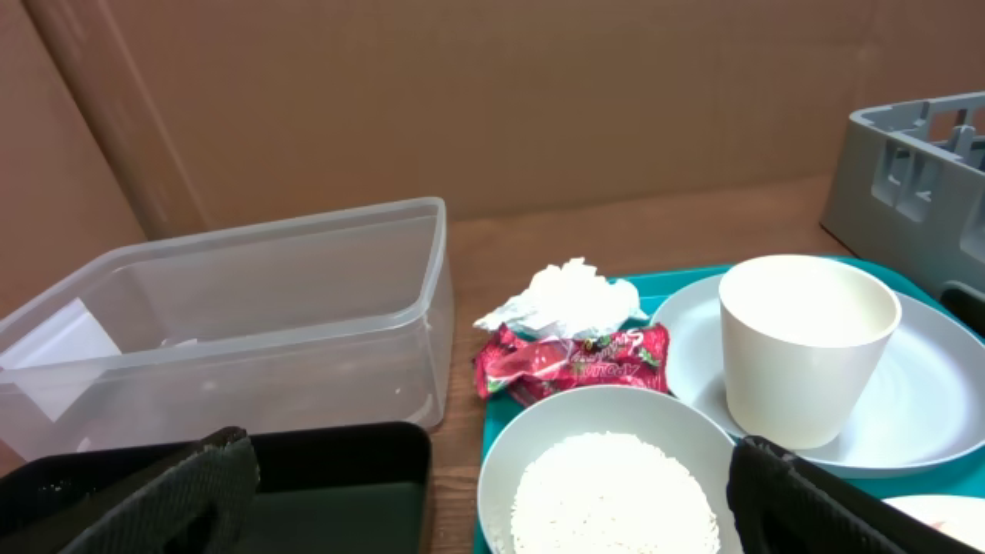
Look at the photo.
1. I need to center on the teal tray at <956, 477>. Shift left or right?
right
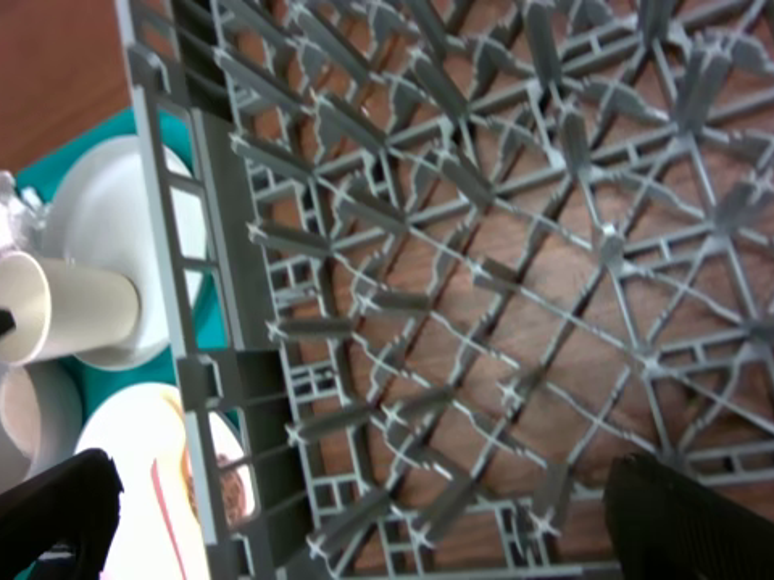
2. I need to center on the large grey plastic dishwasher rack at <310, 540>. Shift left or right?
left
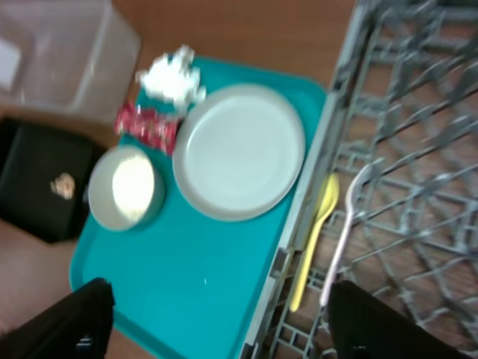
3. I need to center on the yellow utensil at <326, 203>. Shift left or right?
right
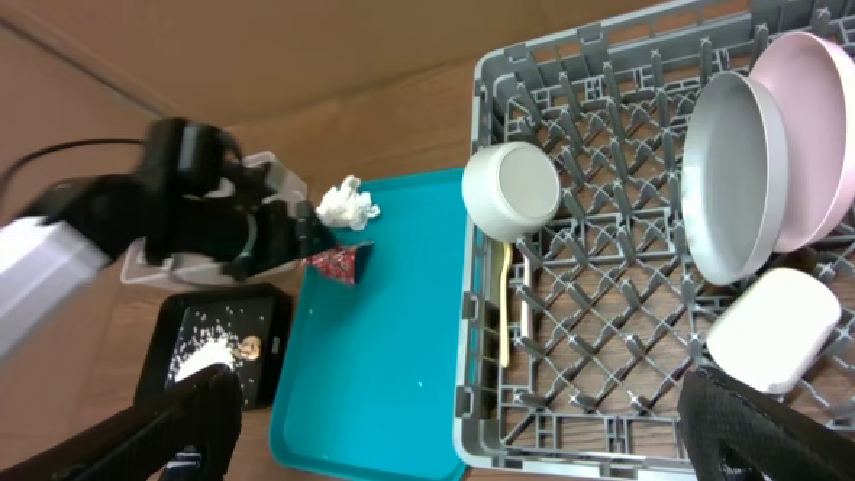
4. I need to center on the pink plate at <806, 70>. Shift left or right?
right
